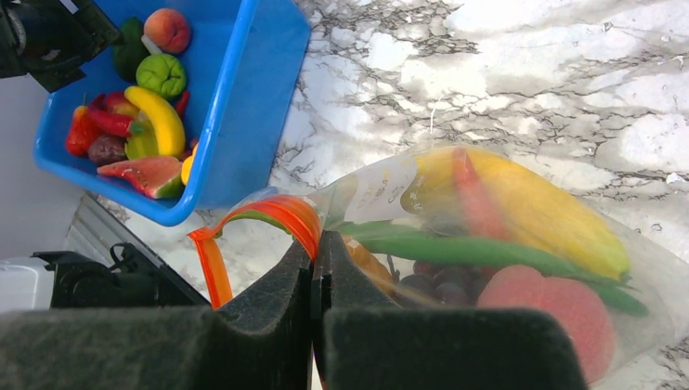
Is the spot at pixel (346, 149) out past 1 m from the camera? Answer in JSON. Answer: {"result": false}
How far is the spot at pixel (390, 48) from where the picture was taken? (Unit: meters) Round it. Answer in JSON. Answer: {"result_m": 0.43}
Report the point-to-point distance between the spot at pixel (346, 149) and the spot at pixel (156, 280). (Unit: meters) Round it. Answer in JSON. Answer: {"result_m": 0.33}
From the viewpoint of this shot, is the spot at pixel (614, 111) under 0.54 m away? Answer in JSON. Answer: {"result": true}
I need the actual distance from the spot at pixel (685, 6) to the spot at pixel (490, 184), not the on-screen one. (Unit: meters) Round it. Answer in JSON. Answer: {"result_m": 0.20}
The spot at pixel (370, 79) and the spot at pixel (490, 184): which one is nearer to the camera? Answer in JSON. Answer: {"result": "spot at pixel (490, 184)"}
